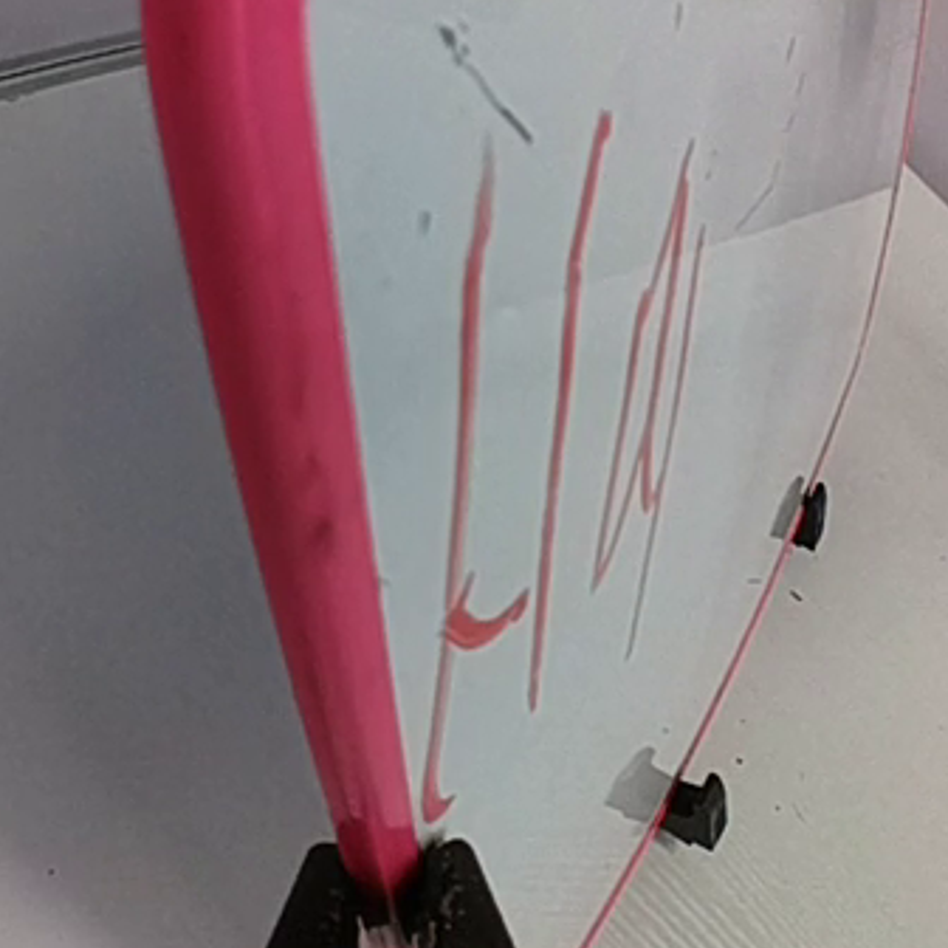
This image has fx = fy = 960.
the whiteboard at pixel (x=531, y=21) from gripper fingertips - 84 mm
